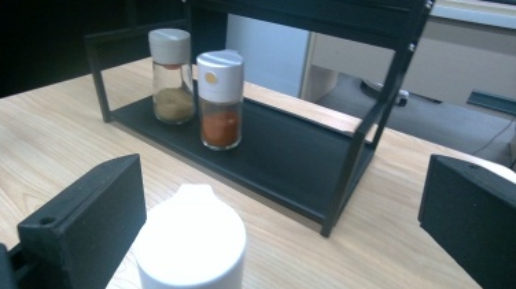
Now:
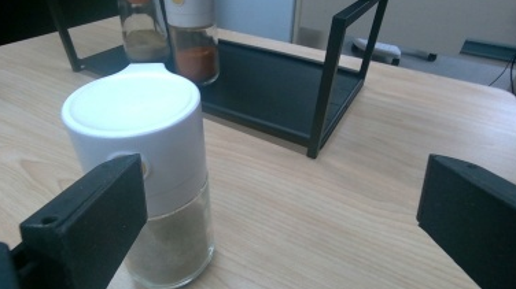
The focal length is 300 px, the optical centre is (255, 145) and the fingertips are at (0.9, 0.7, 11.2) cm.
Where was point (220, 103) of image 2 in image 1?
[243, 173]
